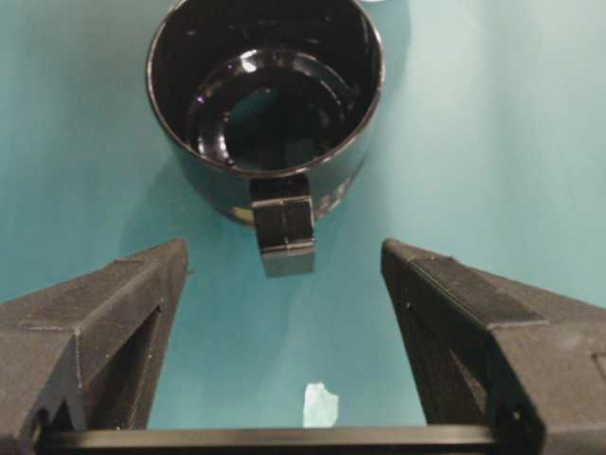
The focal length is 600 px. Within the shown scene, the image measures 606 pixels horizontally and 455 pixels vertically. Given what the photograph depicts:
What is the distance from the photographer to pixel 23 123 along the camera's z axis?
0.248m

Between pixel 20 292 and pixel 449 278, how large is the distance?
17.0cm

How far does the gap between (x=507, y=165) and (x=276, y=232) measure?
0.115 m

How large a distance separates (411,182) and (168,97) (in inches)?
3.86

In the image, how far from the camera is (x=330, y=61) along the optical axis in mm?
226

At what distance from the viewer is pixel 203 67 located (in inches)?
8.80

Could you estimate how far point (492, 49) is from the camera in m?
0.253

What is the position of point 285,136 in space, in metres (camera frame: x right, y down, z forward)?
(-0.003, -0.034, 0.235)

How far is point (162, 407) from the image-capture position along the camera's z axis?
213 mm

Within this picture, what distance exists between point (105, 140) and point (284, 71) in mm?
78

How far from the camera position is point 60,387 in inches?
3.48

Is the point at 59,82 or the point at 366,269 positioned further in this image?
the point at 59,82

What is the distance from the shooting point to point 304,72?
0.769 ft

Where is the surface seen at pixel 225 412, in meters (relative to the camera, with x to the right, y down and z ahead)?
(-0.023, 0.066, 0.212)

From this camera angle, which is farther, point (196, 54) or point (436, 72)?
point (436, 72)

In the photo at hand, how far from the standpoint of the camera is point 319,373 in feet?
0.706

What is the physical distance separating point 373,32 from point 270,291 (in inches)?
3.86

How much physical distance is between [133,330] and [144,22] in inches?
7.08

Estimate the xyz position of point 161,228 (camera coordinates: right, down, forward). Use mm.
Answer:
(-50, 2, 233)

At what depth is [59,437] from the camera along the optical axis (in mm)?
88
